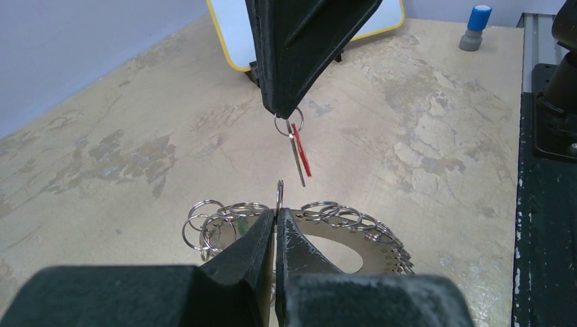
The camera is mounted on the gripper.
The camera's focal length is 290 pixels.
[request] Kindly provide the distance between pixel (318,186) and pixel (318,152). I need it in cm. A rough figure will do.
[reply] 5 centimetres
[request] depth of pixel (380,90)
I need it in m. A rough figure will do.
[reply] 0.45 metres
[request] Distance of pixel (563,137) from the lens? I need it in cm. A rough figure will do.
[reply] 33 centimetres
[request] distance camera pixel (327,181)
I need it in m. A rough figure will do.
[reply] 0.34 metres
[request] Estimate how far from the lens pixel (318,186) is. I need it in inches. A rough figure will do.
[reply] 13 inches
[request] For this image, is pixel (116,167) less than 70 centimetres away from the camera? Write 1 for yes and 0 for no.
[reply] 1
